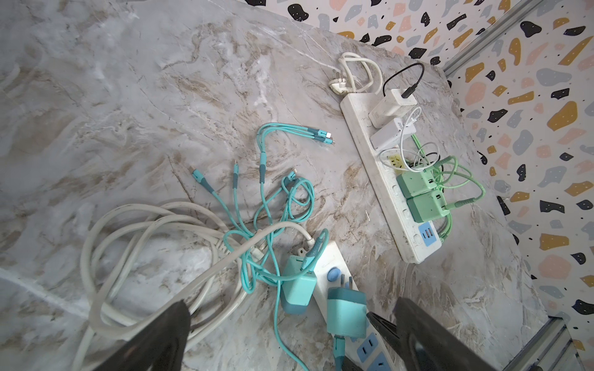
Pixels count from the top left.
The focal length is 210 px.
Q1. Is the long white power strip at (417,240) inside 25 centimetres of the manipulator's finger tips? (yes/no)
A1. no

Q2. Give me the fingertip distance to the small power strip at (366,351).
A2. 22.2 centimetres

